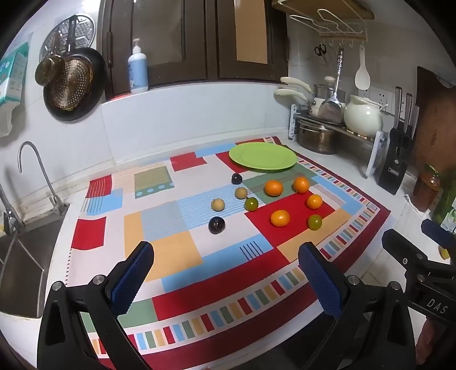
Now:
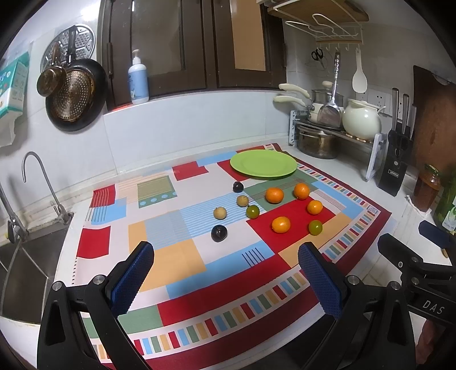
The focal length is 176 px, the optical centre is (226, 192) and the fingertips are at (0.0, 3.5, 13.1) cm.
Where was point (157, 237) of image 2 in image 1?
[153, 228]
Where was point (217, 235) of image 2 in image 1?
[214, 227]
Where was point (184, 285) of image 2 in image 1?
[180, 278]
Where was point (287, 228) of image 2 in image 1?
[286, 222]
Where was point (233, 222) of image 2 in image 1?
[231, 215]
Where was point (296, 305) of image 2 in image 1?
[294, 301]
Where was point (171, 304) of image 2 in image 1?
[167, 298]
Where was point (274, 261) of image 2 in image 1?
[272, 255]
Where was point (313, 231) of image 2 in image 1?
[313, 226]
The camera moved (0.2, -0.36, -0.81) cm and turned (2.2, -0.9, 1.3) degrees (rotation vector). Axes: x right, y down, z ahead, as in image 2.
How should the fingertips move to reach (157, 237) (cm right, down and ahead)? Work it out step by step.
In image 1: (153, 228)
Lens distortion: small
Corrected for the turn = (153, 228) rotated by (-2.2, 0.9, -1.3) degrees = (157, 236)
Parallax in y = 236 − 237 = -1 px, too small to triangulate
Estimated depth ≈ 32.6 cm
Right of the camera ≈ -13.8 cm
Down from the camera ≈ 9.0 cm
From the fingertips = (right, down, depth) − fingertips = (-13.8, 9.0, 32.6) − (0.0, 3.5, 13.1) = (-13.8, 5.5, 19.5) cm
Between the fingers? no
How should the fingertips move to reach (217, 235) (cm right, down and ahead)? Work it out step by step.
In image 1: (214, 227)
Lens distortion: small
Corrected for the turn = (214, 227) rotated by (-2.2, 0.9, -1.3) degrees = (218, 234)
Parallax in x = 218 − 217 = 1 px, too small to triangulate
Estimated depth ≈ 30.3 cm
Right of the camera ≈ -1.6 cm
Down from the camera ≈ 7.6 cm
From the fingertips = (right, down, depth) − fingertips = (-1.6, 7.6, 30.3) − (0.0, 3.5, 13.1) = (-1.6, 4.1, 17.2) cm
Between the fingers? no
